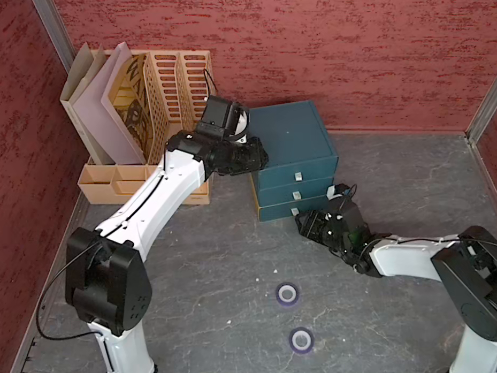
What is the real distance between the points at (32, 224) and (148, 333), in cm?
38.3
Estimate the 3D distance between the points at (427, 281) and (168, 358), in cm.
61.2
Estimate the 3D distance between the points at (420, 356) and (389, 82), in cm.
71.5
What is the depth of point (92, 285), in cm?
50.0
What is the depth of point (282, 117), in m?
0.954
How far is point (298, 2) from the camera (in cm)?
93.7
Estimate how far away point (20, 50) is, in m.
0.861
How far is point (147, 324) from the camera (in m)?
0.863
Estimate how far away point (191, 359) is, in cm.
81.5
